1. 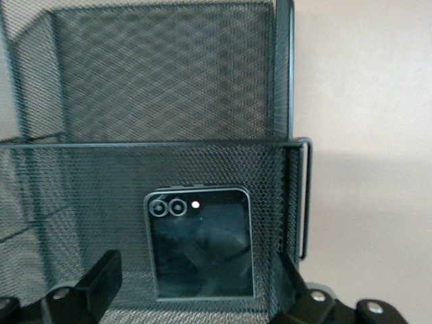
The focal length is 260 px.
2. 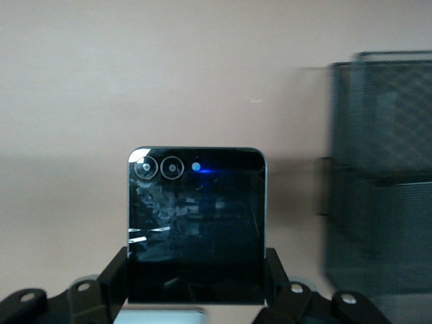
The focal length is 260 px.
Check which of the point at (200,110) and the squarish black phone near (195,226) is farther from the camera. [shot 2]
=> The more distant is the point at (200,110).
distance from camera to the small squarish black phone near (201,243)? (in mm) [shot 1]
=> It's 190 mm away.
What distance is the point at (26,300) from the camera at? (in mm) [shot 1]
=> That's 249 mm.
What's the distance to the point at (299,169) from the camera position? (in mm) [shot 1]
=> Somewhere near 171 mm.
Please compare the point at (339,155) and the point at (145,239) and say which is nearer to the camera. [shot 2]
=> The point at (145,239) is nearer the lens.
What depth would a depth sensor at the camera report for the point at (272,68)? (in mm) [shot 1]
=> I'd estimate 282 mm.
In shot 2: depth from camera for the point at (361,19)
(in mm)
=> The depth is 358 mm.
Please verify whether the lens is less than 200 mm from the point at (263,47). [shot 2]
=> no
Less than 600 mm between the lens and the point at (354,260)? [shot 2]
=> yes
